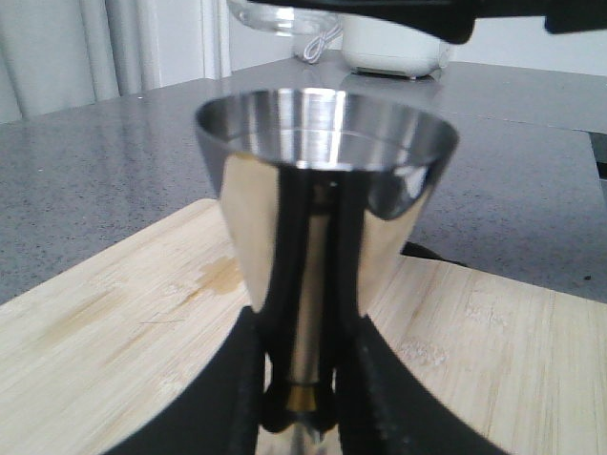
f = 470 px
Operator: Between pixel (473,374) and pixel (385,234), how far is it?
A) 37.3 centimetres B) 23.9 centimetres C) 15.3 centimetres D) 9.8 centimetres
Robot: C)
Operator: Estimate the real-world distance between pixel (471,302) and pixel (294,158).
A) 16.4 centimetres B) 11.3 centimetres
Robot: A)
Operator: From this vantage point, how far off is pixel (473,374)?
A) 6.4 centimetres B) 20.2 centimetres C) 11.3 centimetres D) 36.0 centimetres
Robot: B)
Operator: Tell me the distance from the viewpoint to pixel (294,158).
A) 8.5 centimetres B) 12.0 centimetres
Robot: B)
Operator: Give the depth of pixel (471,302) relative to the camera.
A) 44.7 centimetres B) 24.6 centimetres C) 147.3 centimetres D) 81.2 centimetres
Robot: B)
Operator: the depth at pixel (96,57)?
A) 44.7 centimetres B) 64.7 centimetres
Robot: B)
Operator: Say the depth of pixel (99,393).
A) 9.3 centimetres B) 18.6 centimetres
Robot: B)
